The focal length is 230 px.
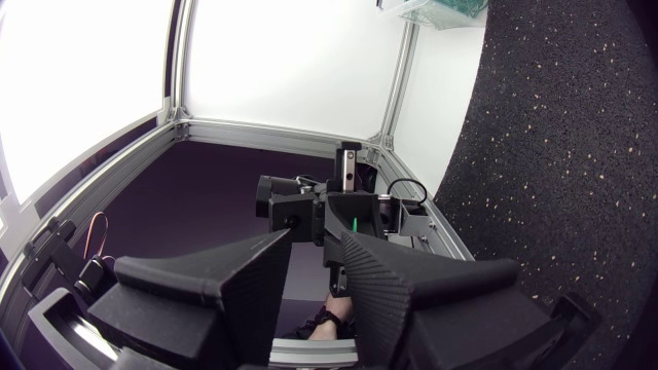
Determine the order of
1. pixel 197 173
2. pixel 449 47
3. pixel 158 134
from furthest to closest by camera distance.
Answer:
pixel 197 173
pixel 158 134
pixel 449 47

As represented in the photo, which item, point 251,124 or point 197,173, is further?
point 197,173

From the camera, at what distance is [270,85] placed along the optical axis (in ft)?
2.40

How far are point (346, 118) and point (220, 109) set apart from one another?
448mm

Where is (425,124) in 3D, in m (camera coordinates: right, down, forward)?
(0.288, -0.133, 0.584)

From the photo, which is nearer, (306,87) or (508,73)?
(508,73)

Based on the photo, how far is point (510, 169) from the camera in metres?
0.28

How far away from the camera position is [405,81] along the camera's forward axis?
0.70 metres

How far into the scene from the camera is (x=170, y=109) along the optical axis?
674mm

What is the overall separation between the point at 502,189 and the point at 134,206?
2111mm

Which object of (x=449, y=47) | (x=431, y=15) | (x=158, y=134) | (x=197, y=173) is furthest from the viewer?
(x=197, y=173)

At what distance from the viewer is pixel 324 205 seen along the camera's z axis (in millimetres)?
229

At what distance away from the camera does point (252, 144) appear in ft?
2.52

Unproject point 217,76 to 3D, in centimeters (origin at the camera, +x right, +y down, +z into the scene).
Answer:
(-34.8, -33.1, 69.6)

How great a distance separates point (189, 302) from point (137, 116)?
2.371ft

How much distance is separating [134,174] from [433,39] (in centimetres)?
91.5

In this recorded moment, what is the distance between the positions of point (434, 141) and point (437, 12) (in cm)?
31.3

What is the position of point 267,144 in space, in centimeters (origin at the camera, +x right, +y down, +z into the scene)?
(-17.5, -9.8, 77.4)

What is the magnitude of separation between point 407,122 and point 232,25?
2.142 feet

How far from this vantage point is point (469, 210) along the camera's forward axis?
369 mm

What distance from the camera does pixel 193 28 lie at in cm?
60.2

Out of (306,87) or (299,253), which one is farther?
(299,253)

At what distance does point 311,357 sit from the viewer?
0.19 m
